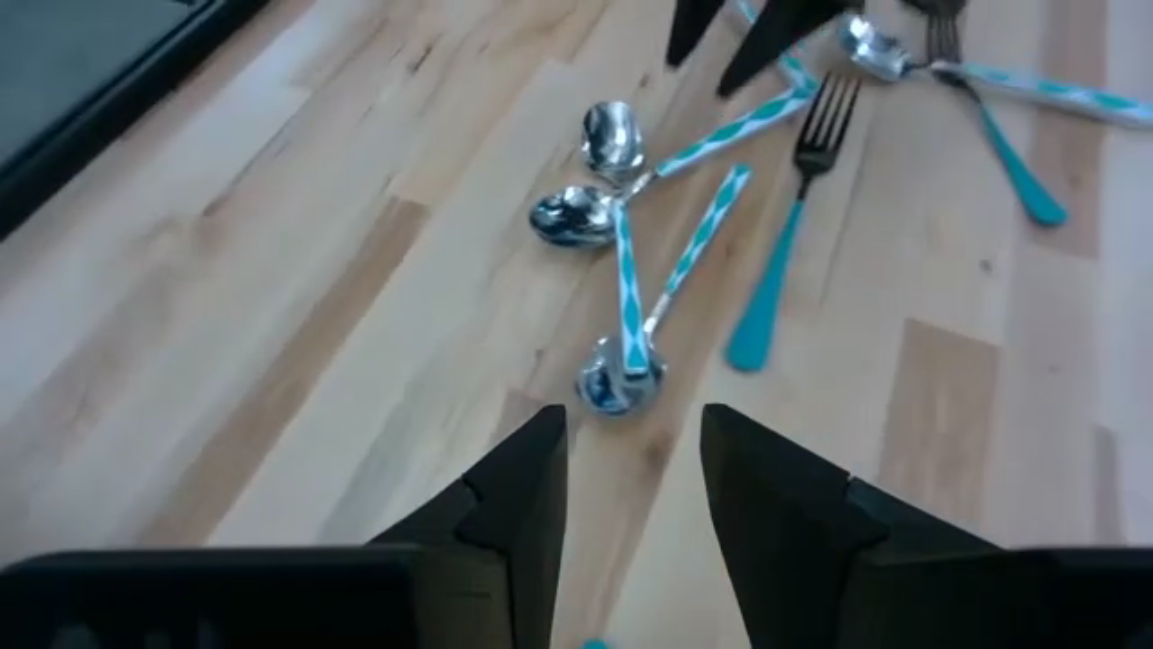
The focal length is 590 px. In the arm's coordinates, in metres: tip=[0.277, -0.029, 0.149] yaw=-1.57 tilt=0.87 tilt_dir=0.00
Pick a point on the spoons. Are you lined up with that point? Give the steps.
Spoons: pixel (620, 386)
Spot straight below the gripper: (606, 562)
Gap right in the picture ≈ 0.007 m
Gap up in the picture ≈ 0.072 m
Picture right, in the arm's axes = (cos(yaw), sin(yaw)) = (cos(-1.57), sin(-1.57)) = (0.001, -1.000)
Picture up, in the arm's axes = (-sin(yaw), cos(yaw)) = (1.000, 0.001)
Move = gap right × picture right + gap up × picture up = 0.007 × (0.001, -1.000) + 0.072 × (1.000, 0.001) = (0.072, -0.007) m
Goal = tip + move = (0.277, -0.029) + (0.072, -0.007) = (0.349, -0.036) m
Distance to move = √(0.072² + (-0.007)²) = 0.072 m
Lined up (within 0.02 m)? 0.072 ≥ 0.02, so no
